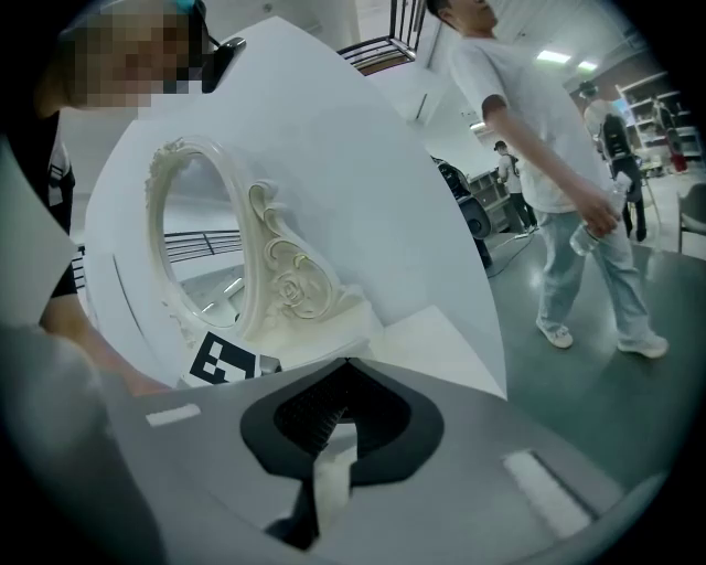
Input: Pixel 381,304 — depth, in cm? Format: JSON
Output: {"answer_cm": 38.1}
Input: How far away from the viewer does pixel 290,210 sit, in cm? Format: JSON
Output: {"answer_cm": 36.0}
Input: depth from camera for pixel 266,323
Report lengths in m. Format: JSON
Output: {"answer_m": 0.377}
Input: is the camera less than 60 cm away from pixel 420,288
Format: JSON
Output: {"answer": true}
